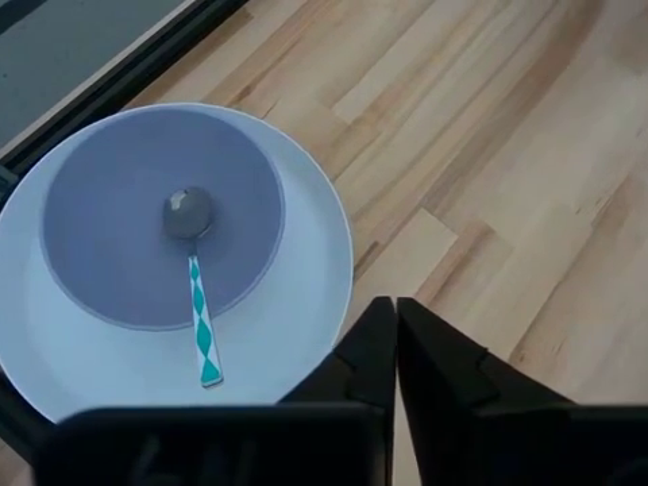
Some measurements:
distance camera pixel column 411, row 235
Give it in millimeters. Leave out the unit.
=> 372
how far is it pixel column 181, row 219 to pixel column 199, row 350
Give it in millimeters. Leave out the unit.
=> 127
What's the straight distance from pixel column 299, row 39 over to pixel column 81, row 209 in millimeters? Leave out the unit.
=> 246
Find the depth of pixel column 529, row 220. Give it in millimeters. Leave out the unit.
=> 381
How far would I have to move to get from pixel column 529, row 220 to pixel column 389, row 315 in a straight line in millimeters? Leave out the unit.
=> 337
